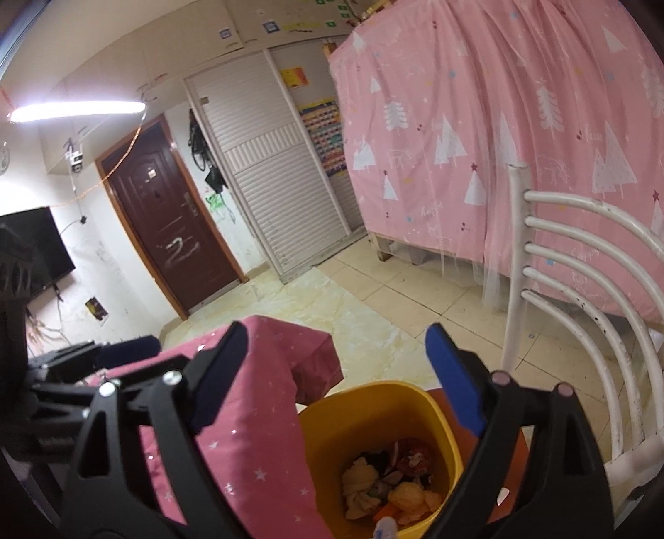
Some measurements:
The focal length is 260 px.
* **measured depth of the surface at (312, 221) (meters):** 2.2
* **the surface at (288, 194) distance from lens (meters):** 2.0
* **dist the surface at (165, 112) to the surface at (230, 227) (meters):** 1.4
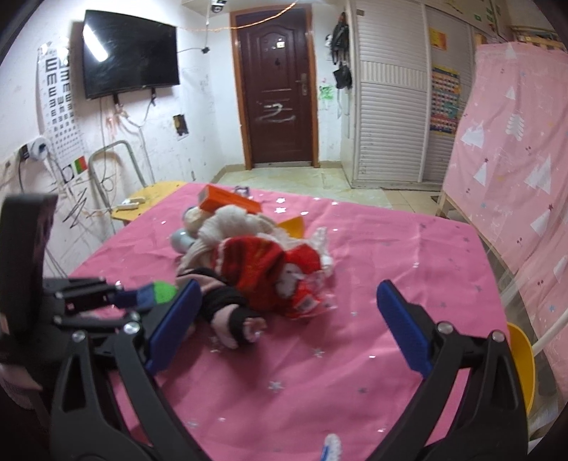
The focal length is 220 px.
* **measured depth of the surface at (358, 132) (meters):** 1.7
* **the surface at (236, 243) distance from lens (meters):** 0.2
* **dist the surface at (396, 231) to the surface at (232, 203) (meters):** 0.2
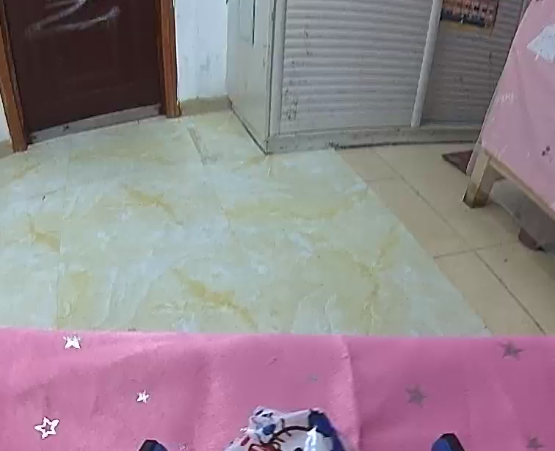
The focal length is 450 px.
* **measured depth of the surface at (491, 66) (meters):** 2.1
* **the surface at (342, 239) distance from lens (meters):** 1.5
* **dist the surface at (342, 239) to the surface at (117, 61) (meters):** 1.5
